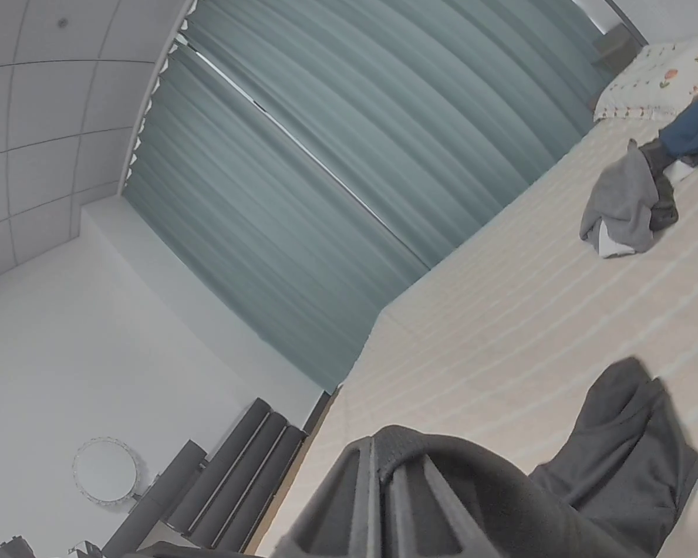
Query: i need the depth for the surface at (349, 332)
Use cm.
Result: 238.1 cm
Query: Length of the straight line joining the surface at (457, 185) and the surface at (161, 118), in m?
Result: 2.360 m
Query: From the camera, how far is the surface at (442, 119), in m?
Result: 1.505 m
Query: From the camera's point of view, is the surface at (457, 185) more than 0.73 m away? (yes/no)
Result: Yes
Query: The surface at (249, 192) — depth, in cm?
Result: 212.3 cm
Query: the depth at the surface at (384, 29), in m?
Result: 1.381 m
